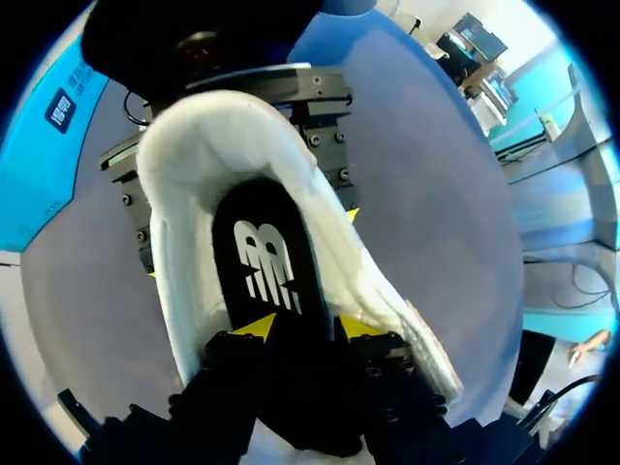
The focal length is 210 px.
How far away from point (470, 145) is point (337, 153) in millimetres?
276

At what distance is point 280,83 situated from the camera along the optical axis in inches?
2.73

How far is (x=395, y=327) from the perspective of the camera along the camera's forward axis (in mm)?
79

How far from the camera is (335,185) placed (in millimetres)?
99

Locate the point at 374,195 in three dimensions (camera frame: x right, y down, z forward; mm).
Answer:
(57, -37, 170)

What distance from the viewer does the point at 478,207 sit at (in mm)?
198

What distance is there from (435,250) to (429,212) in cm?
3.8

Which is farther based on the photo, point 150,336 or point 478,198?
point 478,198

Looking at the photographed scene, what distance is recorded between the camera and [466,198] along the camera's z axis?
195 millimetres

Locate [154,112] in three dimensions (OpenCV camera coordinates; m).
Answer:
(-0.074, -0.060, 0.064)

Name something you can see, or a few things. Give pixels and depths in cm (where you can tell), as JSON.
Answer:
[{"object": "white shoe", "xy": [179, 242], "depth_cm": 6.6}, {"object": "black insole", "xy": [263, 257]}]

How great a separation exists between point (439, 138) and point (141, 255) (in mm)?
310

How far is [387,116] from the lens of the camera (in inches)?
7.40

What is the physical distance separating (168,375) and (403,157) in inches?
12.19

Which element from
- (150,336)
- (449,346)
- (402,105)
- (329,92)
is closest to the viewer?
(329,92)

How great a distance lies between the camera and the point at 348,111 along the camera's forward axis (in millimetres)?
83

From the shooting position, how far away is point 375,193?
0.17m

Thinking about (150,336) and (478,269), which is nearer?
(150,336)
